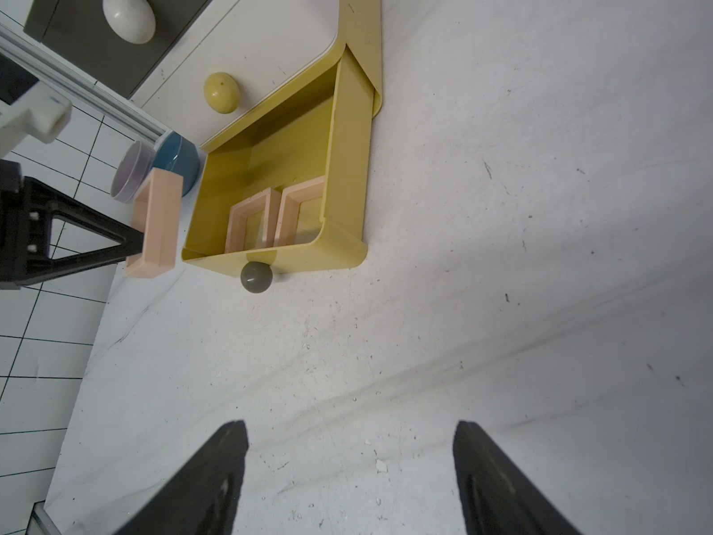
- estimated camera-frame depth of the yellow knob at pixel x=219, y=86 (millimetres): 243
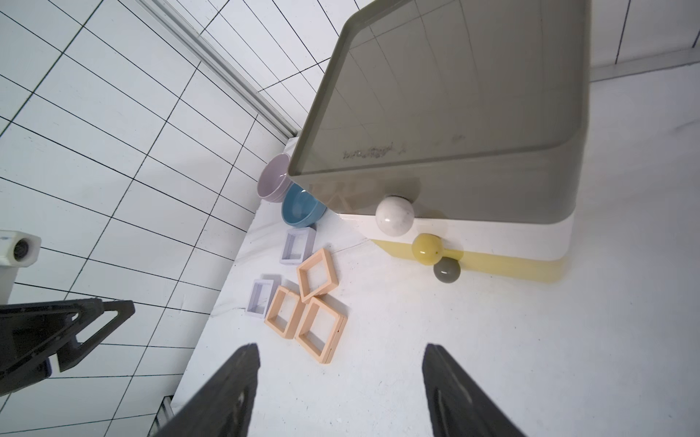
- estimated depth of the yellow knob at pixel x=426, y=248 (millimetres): 223
